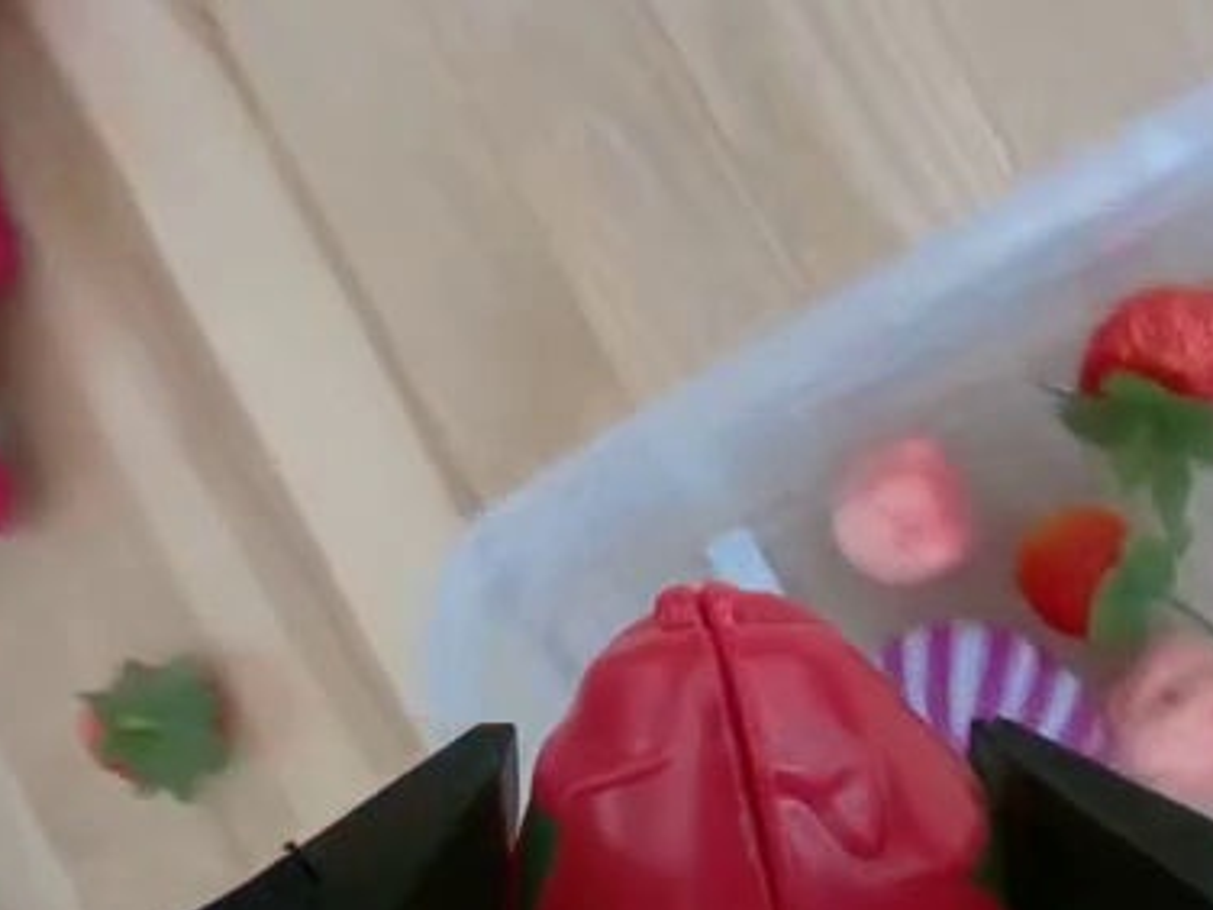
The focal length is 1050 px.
(1) How wide must the gripper open to fit around the small strawberry @ (x=153, y=724)? (Unit: centimeters)
Solution: roughly 3.5 centimetres
(2) Seen from the camera, which is farther off, the purple striped ball or the small strawberry @ (x=153, y=724)?
Solution: the small strawberry
(3) Q: distance between the purple striped ball @ (x=975, y=676) and the small strawberry @ (x=153, y=724)? (Unit: centimeters)
Solution: roughly 20.4 centimetres
